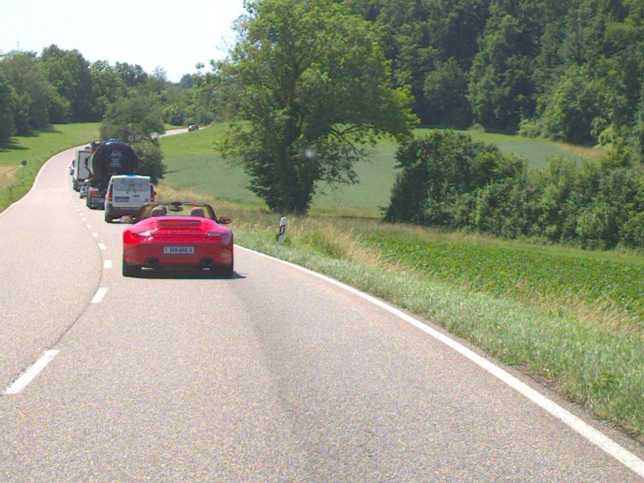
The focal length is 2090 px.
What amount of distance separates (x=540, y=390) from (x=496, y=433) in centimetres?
288

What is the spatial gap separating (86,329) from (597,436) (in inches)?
397

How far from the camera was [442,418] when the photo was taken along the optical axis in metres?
13.8

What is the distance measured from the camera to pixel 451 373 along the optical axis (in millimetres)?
17101

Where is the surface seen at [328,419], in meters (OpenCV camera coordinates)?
(0.04, 1.15, 13.61)

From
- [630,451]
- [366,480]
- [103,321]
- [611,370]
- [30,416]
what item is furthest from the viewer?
[103,321]

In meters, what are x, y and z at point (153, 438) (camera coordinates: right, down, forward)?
(-1.02, 1.18, 12.59)

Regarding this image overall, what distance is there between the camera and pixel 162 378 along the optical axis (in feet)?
53.8

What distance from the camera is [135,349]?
19352mm

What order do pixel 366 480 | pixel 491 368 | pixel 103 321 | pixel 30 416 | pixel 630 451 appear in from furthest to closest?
pixel 103 321 → pixel 491 368 → pixel 30 416 → pixel 630 451 → pixel 366 480

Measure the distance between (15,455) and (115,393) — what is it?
347 centimetres

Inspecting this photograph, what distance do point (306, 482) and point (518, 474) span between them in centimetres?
120

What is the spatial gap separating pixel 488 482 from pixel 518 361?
7275mm

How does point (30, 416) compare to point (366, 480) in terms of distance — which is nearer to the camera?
point (366, 480)

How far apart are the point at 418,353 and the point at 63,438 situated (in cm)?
688

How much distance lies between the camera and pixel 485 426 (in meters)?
13.3

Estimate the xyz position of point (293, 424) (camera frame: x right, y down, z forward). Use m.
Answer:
(-0.18, 1.16, 13.36)

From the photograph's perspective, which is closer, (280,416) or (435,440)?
(435,440)

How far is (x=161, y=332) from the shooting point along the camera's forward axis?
835 inches

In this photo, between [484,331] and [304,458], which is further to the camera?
[484,331]

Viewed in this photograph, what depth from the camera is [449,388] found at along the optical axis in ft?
51.8

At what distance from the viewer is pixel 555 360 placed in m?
17.6

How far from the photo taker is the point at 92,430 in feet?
42.4
